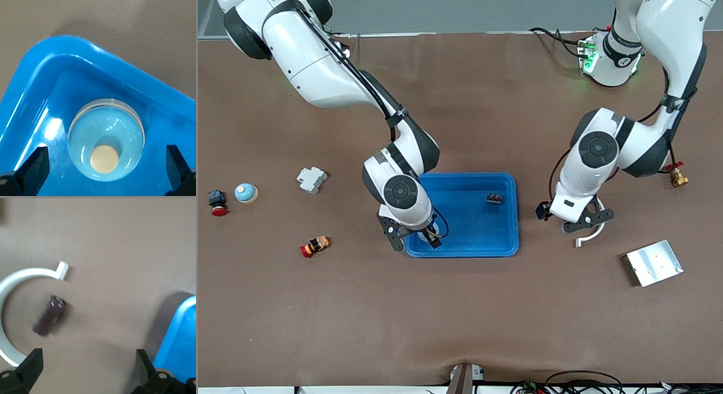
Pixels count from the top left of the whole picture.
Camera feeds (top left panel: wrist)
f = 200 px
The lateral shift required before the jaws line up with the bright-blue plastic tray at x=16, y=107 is 6.1 cm left.
